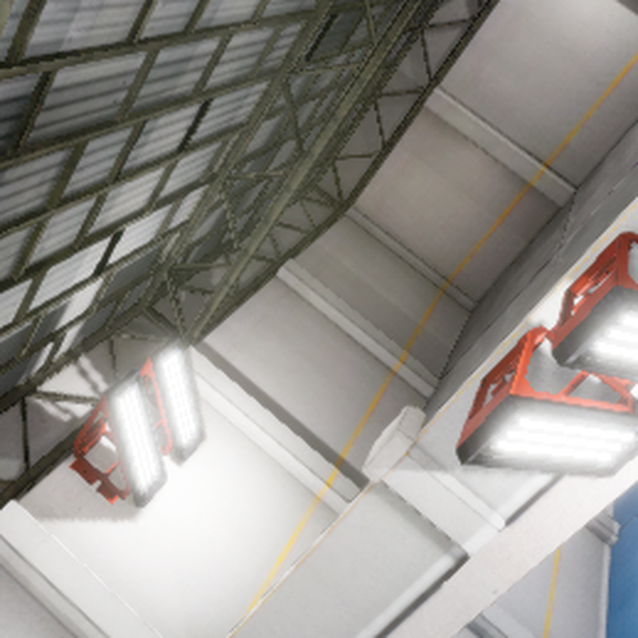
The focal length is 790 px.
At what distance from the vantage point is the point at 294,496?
12069mm

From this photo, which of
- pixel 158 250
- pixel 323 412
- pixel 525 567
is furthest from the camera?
pixel 323 412

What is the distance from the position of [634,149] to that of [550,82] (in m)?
3.12

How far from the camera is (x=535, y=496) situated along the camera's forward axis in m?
6.83

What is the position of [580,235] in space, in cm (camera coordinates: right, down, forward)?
(431, -148, 1306)

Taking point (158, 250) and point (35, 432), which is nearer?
point (35, 432)

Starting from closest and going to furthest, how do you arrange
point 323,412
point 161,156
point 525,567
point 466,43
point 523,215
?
point 525,567, point 161,156, point 323,412, point 466,43, point 523,215

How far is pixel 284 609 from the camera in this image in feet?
28.0

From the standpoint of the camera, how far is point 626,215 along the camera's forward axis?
557 cm

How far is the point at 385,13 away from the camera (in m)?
13.2

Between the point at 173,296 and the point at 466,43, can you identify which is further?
the point at 466,43

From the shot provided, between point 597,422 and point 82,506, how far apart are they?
22.1 ft

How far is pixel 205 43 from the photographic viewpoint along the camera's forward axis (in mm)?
7754

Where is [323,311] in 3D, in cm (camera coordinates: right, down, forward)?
(8, -27, 1568)

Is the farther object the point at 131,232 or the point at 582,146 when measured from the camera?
the point at 582,146

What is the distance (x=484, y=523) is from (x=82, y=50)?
16.7ft

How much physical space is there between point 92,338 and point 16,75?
7109 mm

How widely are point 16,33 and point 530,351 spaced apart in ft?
13.7

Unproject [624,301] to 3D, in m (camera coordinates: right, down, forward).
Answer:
(1.74, -0.14, 4.57)

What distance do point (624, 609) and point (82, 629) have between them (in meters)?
8.92

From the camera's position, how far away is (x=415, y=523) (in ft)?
24.5

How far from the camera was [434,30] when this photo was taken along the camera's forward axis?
16.7m

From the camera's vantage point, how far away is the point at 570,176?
671 inches
